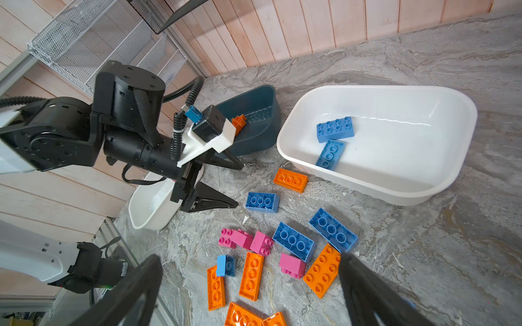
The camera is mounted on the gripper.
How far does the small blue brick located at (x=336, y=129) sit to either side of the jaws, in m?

The lateral shift required before the jaws line up with the small blue brick located at (x=336, y=129) is 0.171 metres right.

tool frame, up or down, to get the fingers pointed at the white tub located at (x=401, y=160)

For pointing at the white tub located at (x=401, y=160), the required vertical shift in the end effector's frame is down.

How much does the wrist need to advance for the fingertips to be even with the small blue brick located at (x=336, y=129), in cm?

Measured along the approach axis, the fingertips are short of the small blue brick located at (x=336, y=129) by 27.0 centimetres.

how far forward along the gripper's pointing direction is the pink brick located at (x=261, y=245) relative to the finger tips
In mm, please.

The fingertips would come level with the pink brick located at (x=261, y=245) after a forward move of 153 millimetres.

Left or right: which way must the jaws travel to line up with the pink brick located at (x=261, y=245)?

The pink brick located at (x=261, y=245) lies to the gripper's right.

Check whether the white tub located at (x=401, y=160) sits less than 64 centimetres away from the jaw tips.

yes

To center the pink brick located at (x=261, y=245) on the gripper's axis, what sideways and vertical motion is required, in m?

Aligning the claw with the pink brick located at (x=261, y=245) in the gripper's own frame takes 0.026 metres right and 0.173 metres down.

